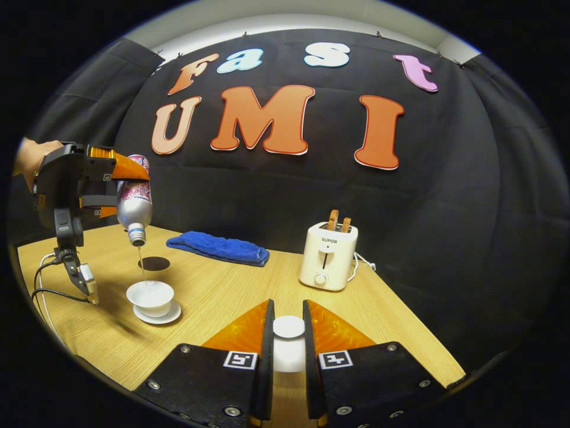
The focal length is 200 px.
For this image, determine the depth of the spot at pixel (374, 263). No need to be exact.
Around 615 millimeters.

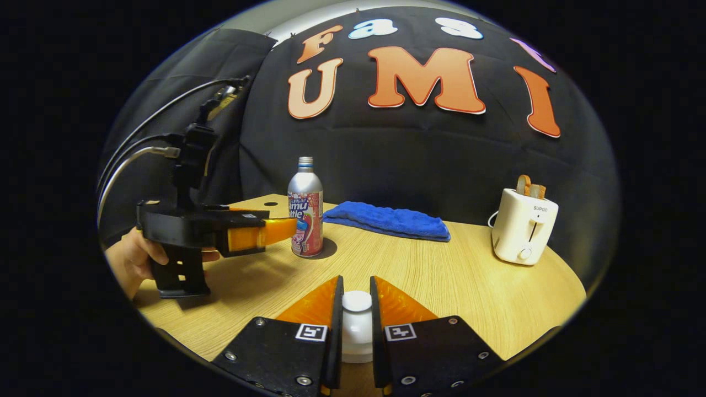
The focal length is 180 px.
For this image, determine the depth of the spot at pixel (245, 193). No need to be exact.
Around 899 millimeters.

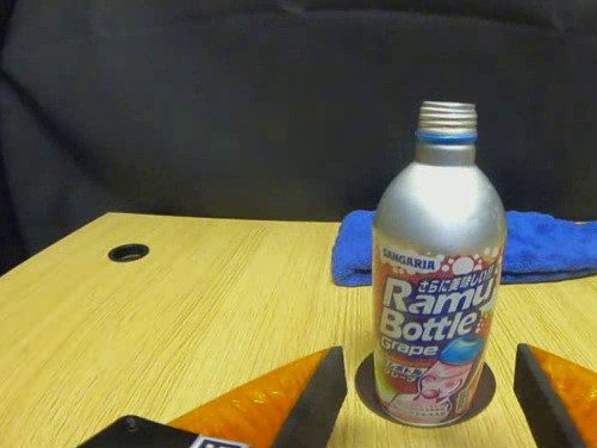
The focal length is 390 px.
For this image, determine the depth of the spot at pixel (242, 273). No need to be exact.
Around 410 millimeters.

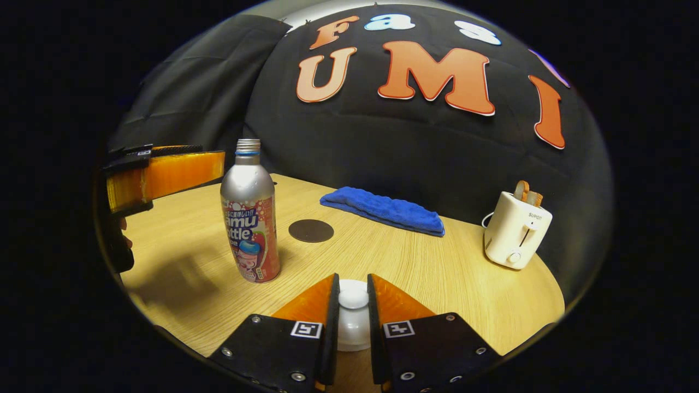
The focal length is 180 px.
For this image, determine the depth of the spot at pixel (340, 171). No need to be exact.
Around 656 millimeters.

